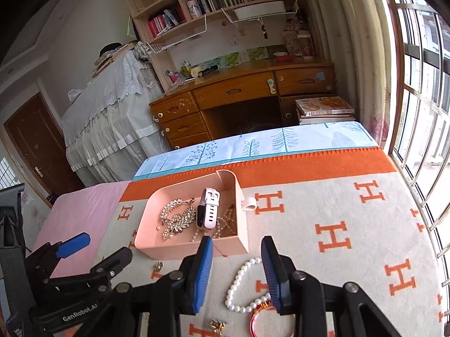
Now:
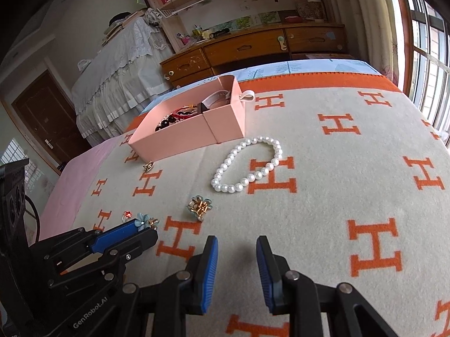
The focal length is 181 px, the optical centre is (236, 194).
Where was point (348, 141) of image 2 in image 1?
[339, 259]
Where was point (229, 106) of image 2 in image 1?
[236, 237]
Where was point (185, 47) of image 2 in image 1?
[174, 85]
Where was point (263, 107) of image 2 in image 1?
[264, 211]
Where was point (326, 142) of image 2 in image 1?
[320, 262]
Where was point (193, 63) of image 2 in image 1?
[182, 106]
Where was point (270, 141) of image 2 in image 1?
hidden
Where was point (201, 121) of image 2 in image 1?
hidden
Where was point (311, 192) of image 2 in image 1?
hidden
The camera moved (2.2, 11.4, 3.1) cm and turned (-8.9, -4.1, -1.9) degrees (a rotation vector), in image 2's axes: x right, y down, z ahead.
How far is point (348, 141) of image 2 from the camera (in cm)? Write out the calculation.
Match in image 1: (339, 259)
Lens distortion: too large to triangulate
Depth ≈ 16.1 cm
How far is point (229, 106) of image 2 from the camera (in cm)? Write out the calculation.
Match in image 1: (236, 237)
Lens distortion: too large to triangulate
Depth ≈ 17.9 cm
